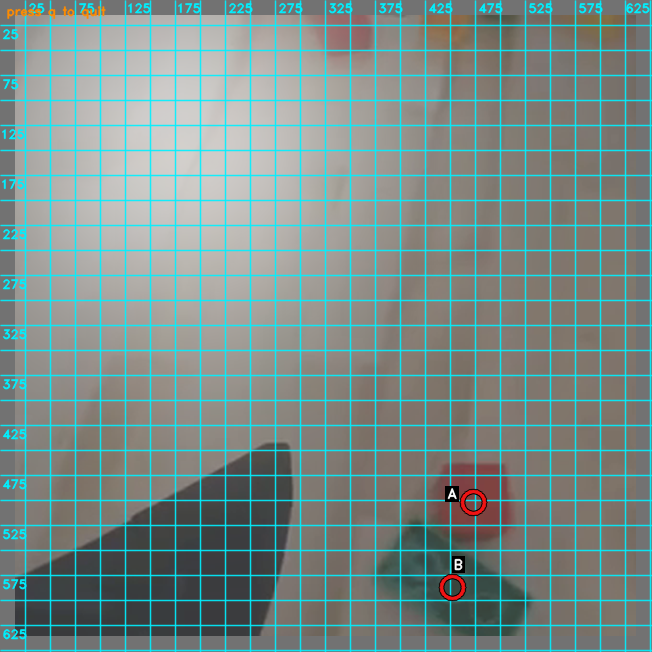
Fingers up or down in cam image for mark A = down
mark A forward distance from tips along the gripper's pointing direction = 141 mm
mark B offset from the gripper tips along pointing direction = 124 mm
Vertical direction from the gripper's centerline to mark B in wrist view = down
